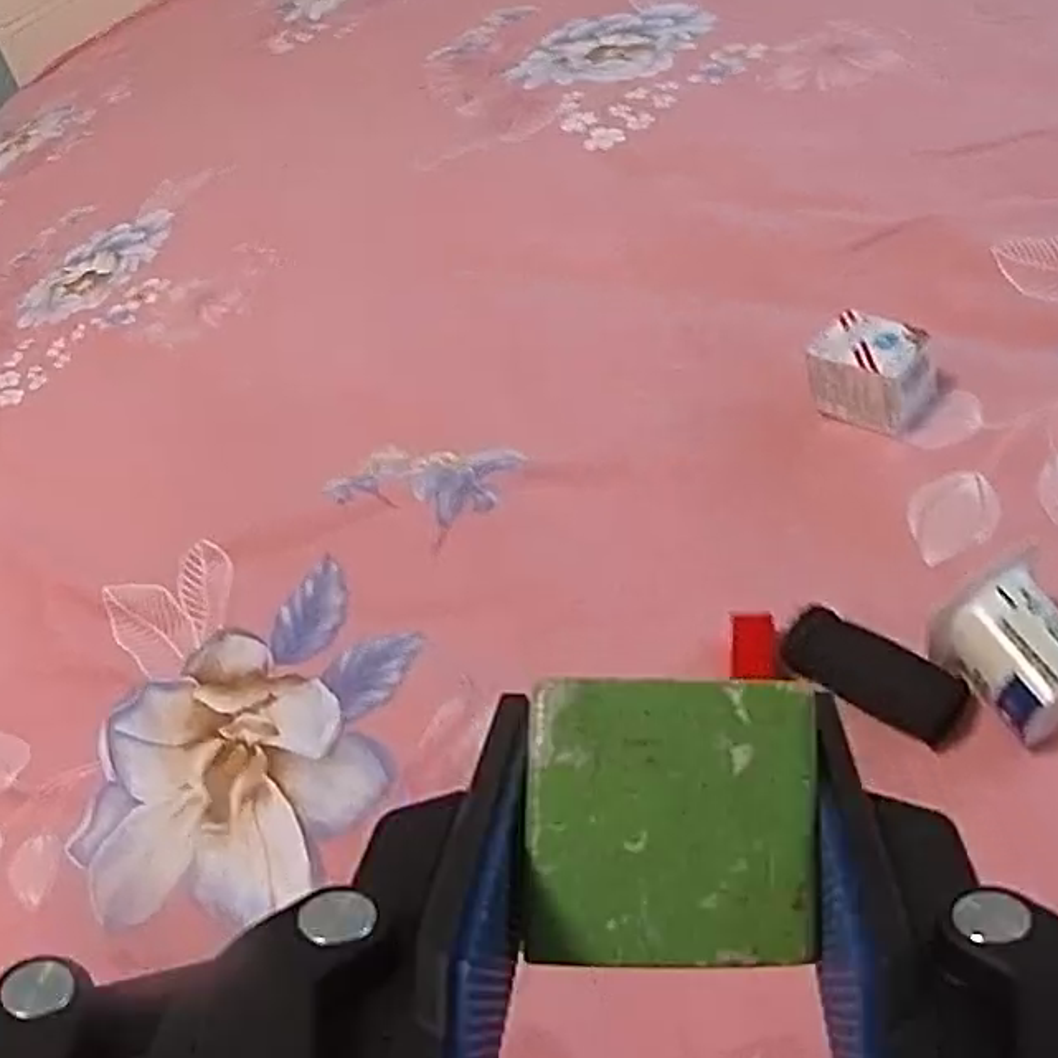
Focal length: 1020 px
**Question:** Based on real dimensions, which is larger, the small white box near (870, 370) or the green block near (667, 794)?
**Answer:** the small white box

**Question:** If the green block near (667, 794) had to go to where the small white box near (870, 370) is, what would the move be in the camera's left/right, up/down and forward/back directions? Give it in centimetres. Roughly is fine.
**Answer:** right 10 centimetres / up 9 centimetres / forward 43 centimetres

